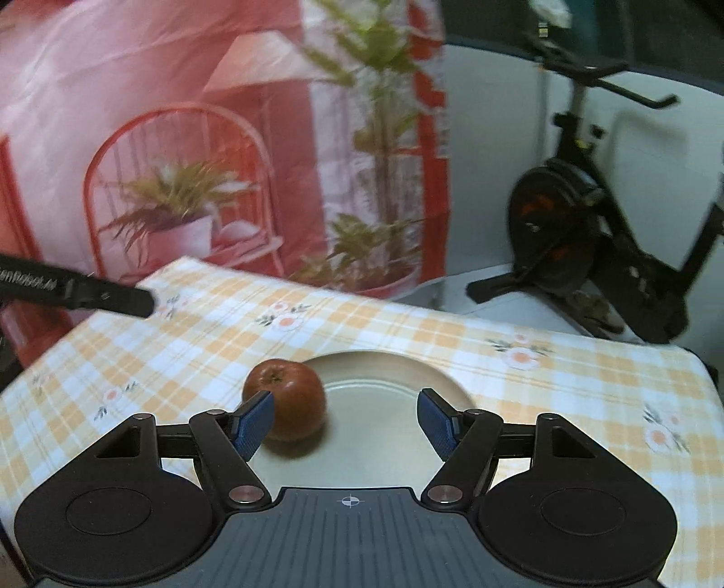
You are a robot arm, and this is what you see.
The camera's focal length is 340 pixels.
- d(point (498, 126), the red apple at pixel (289, 398)): 1385 millimetres
- the red apple at pixel (289, 398) vs the beige plate at pixel (385, 393) farther: the beige plate
- Euclidean distance point (209, 262) to the beige plate at pixel (385, 393): 556 millimetres
- Distance (point (319, 310), point (117, 474)): 370 millimetres
